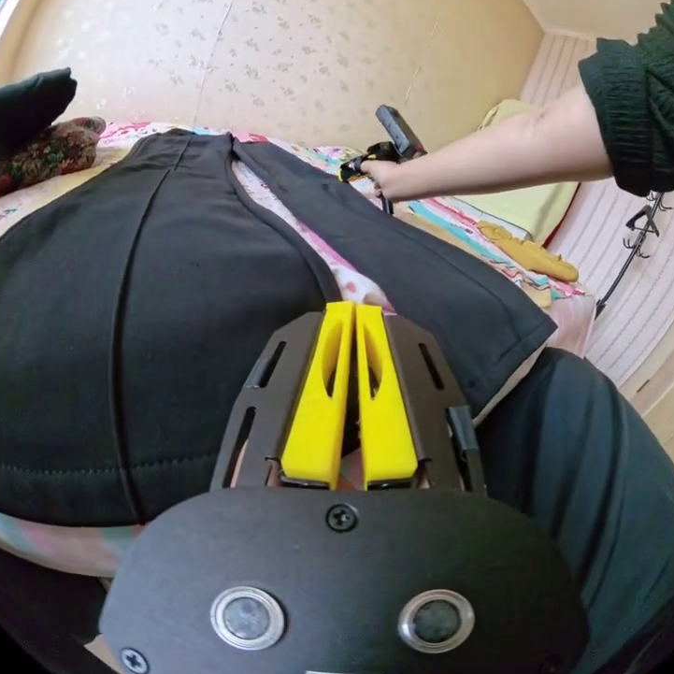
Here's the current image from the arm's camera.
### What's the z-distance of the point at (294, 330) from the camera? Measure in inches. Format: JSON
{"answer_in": 4.2}

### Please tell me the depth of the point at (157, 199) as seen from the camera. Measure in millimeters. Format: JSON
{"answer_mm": 220}

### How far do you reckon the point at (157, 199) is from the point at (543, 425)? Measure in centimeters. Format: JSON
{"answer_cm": 51.5}

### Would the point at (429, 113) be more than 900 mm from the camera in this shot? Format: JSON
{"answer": true}

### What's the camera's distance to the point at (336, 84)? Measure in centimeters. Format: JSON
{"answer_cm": 115.9}

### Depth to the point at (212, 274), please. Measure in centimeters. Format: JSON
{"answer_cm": 15.8}

